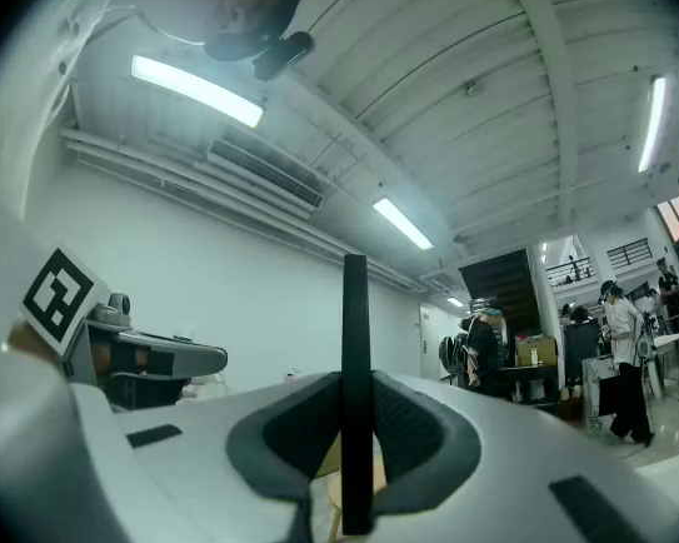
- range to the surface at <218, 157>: 143 cm
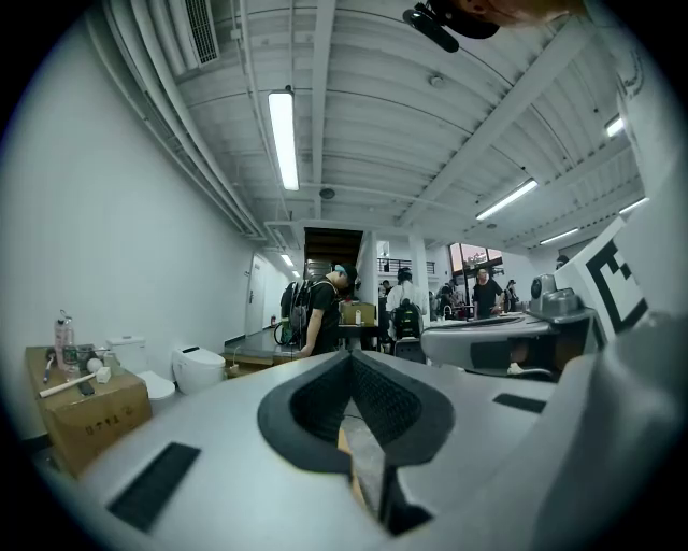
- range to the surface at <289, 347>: 281 cm
